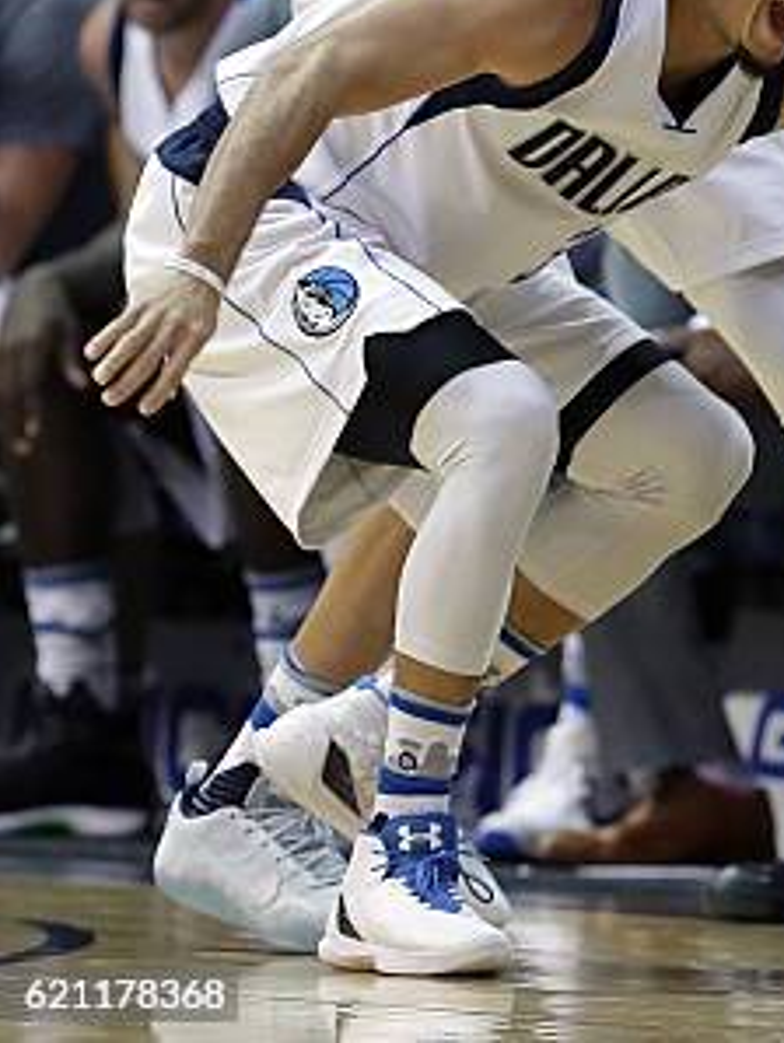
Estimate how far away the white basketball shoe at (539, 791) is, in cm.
1703.1
